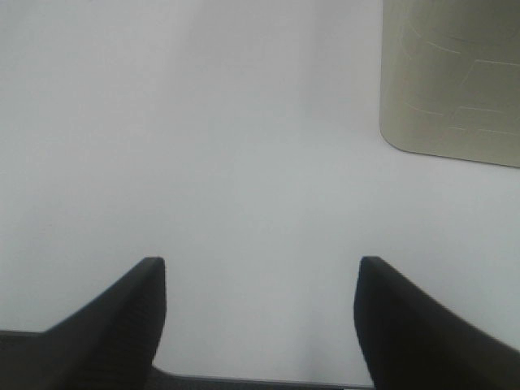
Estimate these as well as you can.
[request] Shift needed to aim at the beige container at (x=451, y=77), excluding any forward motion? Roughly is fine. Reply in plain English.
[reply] To center the beige container at (x=451, y=77) on the tool axis, the gripper moves 156 mm to the right and 33 mm up.
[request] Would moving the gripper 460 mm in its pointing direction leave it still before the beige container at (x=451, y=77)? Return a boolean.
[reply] False
